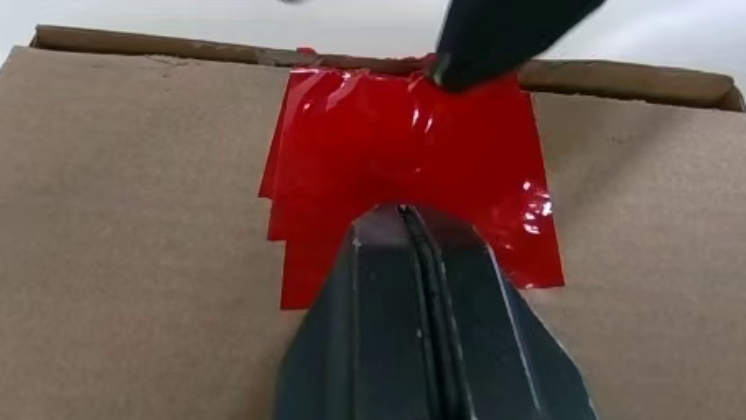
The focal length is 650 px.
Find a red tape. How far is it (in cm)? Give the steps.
Pixel: (321, 152)
Edges: (259, 192), (544, 167)
Apparent size = √((544 - 259)² + (192 - 167)²) = 286 px
Physical size ≈ 4.8 cm
Distance = focal length × physical size / apparent size = 650 × 4.8 / 286 = 10.9 cm
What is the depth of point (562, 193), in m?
0.11
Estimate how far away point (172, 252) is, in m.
0.10
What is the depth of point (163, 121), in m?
0.11
